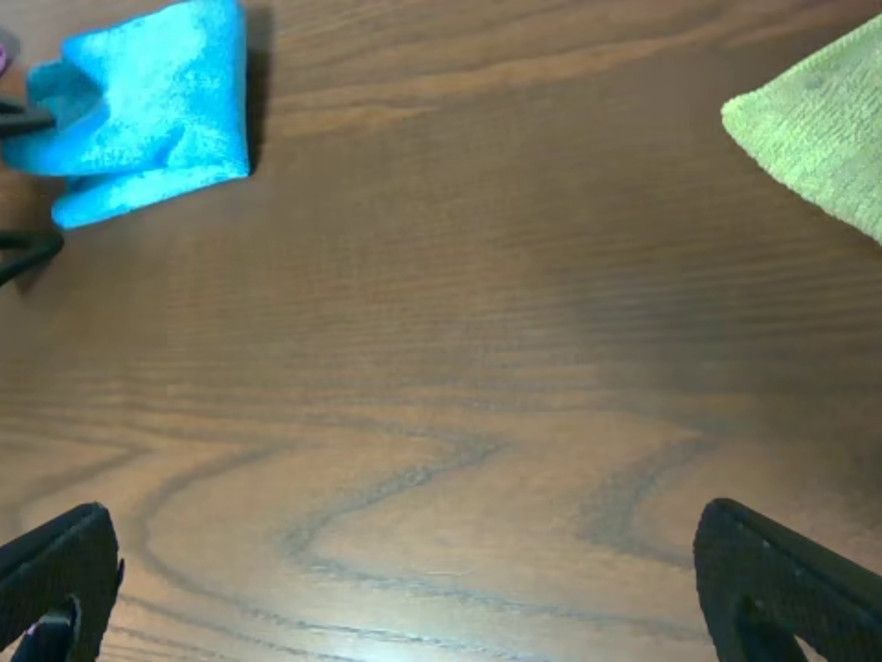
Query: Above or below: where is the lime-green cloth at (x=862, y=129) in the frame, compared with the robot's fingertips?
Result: The lime-green cloth at (x=862, y=129) appears above the robot's fingertips in the frame.
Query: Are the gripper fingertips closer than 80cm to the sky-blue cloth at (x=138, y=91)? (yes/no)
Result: Yes.
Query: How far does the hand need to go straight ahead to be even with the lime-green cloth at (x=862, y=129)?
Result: 16.3cm ahead.
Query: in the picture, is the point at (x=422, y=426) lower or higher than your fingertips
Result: The point at (x=422, y=426) is higher in the picture.
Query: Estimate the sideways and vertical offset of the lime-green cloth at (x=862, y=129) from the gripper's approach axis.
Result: Move 17.4cm right and 4.7cm up.
